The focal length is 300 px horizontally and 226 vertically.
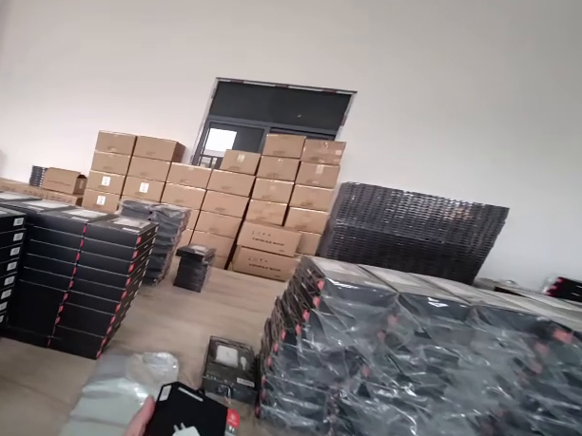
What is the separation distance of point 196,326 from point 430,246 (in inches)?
92.05

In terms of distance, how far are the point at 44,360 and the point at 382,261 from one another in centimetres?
237.7

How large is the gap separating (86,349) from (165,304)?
319mm

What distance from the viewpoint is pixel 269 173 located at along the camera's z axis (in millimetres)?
2447

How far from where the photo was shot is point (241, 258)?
218.8cm

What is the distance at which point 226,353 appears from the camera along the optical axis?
642 mm

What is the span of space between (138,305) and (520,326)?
0.725 metres

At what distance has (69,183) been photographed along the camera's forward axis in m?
2.602

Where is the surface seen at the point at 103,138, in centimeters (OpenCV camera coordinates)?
(-151.7, -89.5, 217.5)

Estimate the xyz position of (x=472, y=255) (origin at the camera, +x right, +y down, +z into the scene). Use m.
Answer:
(1.233, 0.355, 2.882)

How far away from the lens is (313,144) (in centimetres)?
242.9

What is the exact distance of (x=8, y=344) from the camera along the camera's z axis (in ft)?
1.459

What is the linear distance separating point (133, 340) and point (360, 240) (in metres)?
2.207

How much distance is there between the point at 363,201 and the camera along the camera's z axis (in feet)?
9.215

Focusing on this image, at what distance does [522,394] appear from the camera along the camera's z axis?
0.528 m

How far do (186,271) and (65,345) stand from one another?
0.496 metres

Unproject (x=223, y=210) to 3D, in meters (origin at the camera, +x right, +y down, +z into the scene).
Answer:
(-0.529, -0.085, 2.420)

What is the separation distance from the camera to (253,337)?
2.596ft
